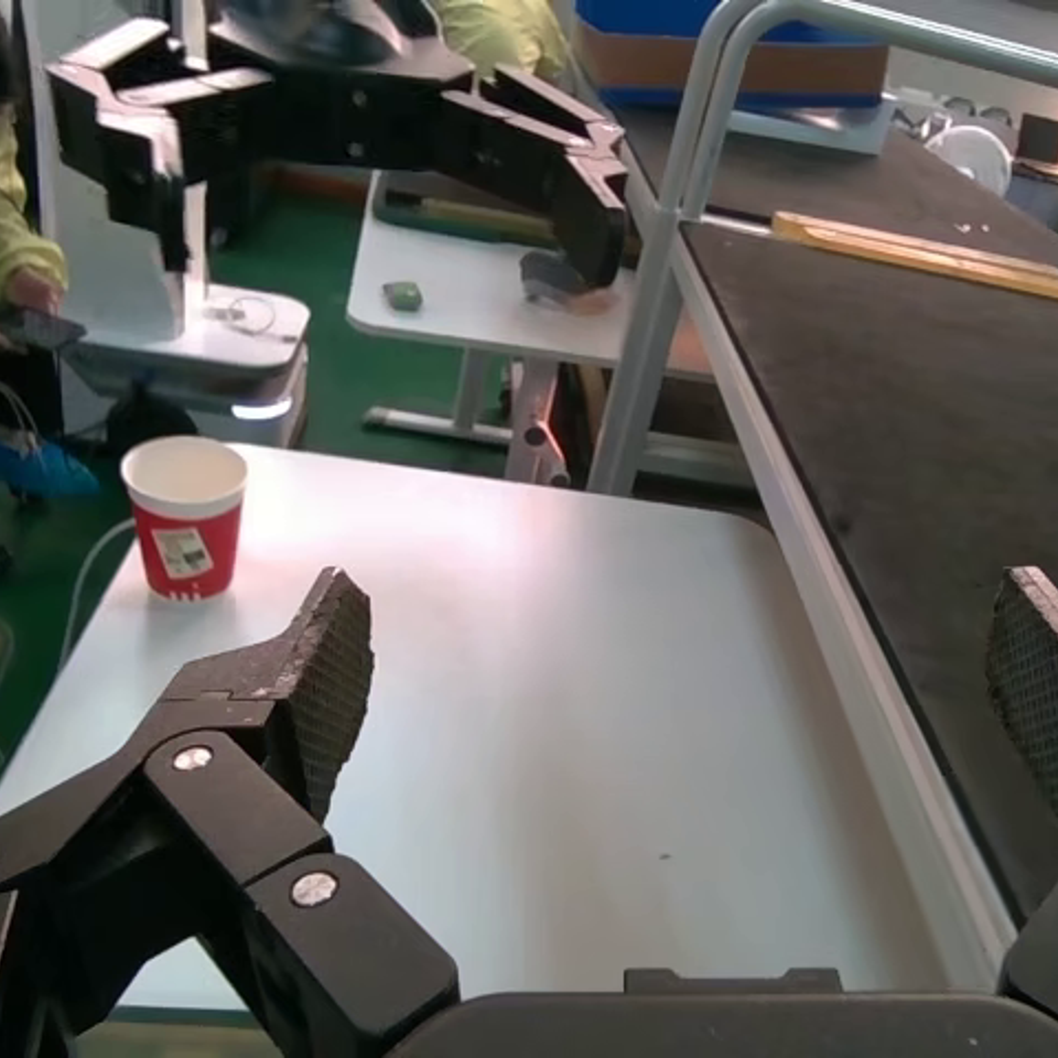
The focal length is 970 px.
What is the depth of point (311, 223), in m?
3.797
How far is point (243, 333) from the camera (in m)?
2.161
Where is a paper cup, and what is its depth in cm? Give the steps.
Location: (188, 474)
Edges: (184, 437), (184, 598)
Size in the image = 598 - 437 = 161 px
Actual size: about 11.9 cm
Distance from the camera = focal length * actual size / size in the image = 970 * 11.9 / 161 = 71.7 cm
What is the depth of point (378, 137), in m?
0.291
